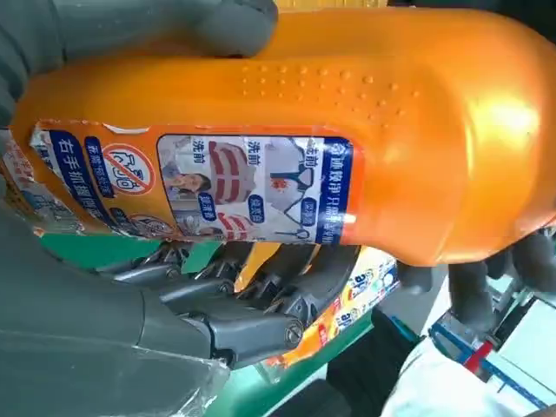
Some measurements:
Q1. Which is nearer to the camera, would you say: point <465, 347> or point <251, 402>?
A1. Point <251, 402>

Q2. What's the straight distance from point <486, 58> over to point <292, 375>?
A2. 0.753 metres

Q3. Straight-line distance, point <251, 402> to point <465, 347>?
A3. 2.584 metres

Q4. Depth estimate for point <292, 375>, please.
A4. 0.747 metres

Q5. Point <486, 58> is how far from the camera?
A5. 0.091 metres

